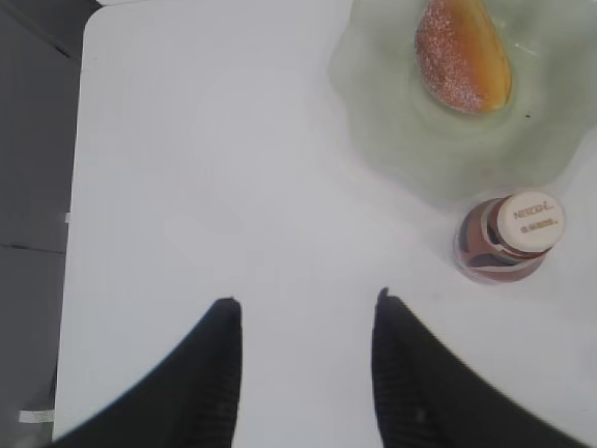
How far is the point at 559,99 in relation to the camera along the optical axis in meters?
0.413

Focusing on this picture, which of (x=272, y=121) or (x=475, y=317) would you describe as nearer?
(x=475, y=317)

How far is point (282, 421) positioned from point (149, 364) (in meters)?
0.132

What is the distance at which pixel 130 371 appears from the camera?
0.477m

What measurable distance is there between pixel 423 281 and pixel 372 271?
4.3 cm

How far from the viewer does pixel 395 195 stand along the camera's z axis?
447mm

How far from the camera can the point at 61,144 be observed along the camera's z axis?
114.0 cm

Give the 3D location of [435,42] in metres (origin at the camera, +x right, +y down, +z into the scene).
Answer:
(0.108, -0.143, 0.398)

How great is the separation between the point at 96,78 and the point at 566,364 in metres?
0.509

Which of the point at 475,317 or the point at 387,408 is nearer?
the point at 387,408

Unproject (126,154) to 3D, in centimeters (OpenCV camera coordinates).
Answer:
(-17.2, -7.0, 51.1)

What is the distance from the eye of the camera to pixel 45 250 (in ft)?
3.718

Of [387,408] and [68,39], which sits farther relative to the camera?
[68,39]

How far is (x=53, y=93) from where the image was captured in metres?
1.092

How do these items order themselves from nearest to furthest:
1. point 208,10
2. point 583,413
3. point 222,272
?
point 583,413
point 222,272
point 208,10

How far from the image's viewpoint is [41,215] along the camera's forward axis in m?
1.113

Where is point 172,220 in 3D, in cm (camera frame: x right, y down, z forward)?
(-12.1, -0.4, 49.0)

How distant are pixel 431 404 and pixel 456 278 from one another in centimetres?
36.7

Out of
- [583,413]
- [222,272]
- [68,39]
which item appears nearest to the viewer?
[583,413]

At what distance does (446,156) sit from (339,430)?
246 mm

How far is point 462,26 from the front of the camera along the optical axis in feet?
1.292

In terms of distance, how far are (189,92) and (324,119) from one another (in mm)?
143

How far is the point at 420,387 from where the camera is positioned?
0.275 ft
